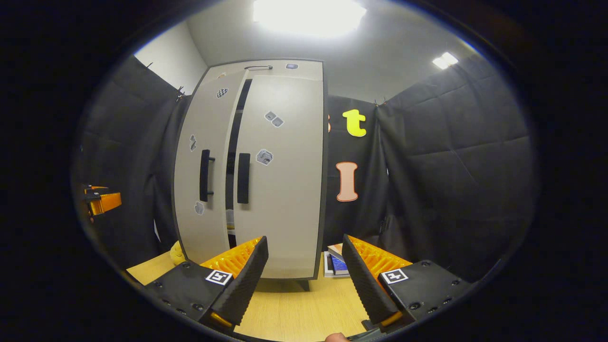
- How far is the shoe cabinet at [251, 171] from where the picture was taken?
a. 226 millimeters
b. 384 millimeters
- b
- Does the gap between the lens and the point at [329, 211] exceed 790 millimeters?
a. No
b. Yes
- b
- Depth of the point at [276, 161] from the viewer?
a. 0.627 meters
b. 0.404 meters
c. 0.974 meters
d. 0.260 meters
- b
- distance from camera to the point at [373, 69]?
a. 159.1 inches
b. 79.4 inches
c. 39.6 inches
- c
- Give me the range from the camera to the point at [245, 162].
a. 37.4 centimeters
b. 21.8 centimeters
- a
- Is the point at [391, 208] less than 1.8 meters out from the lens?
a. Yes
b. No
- a
